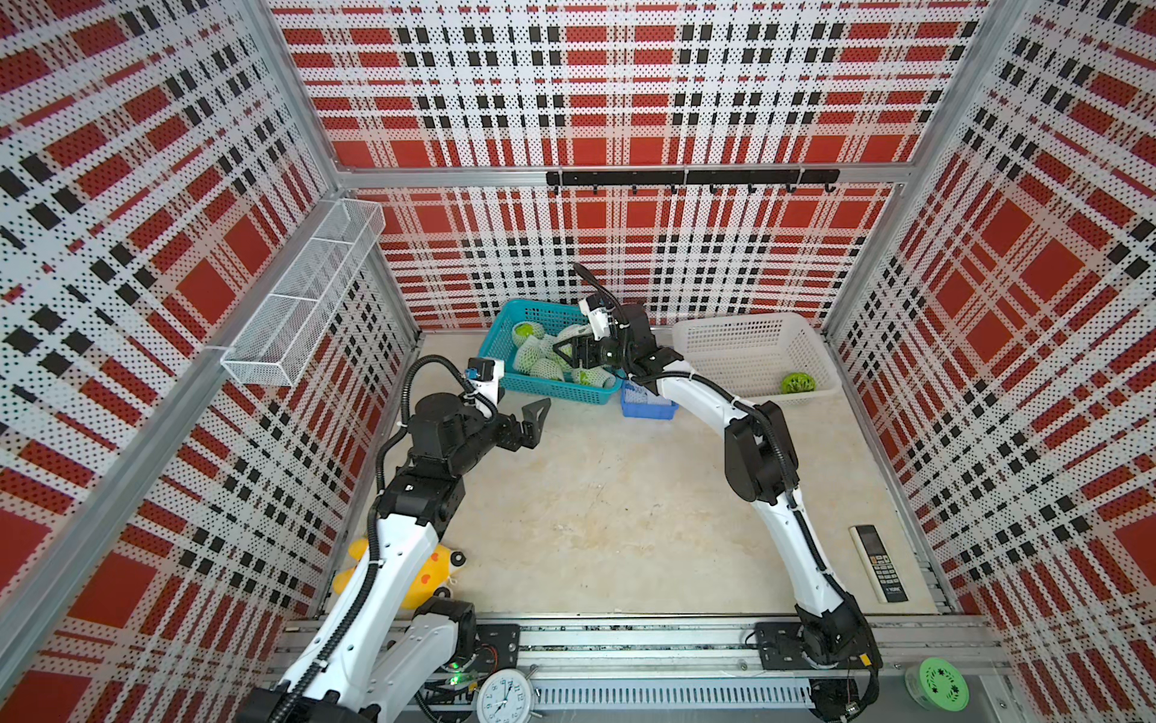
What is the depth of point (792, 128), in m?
0.860
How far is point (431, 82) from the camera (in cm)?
79.5
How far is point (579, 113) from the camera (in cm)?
83.5
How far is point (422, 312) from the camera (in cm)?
122.9
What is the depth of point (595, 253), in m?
1.097
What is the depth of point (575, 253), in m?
1.098
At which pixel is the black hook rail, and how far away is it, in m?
(561, 178), 0.896 m
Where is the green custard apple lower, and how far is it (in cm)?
(793, 382), 103.1 cm
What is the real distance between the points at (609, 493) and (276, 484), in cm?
60.4
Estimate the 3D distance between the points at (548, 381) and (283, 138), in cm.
66.5
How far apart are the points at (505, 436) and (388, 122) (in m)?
0.659
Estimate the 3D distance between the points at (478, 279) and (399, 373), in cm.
34.4
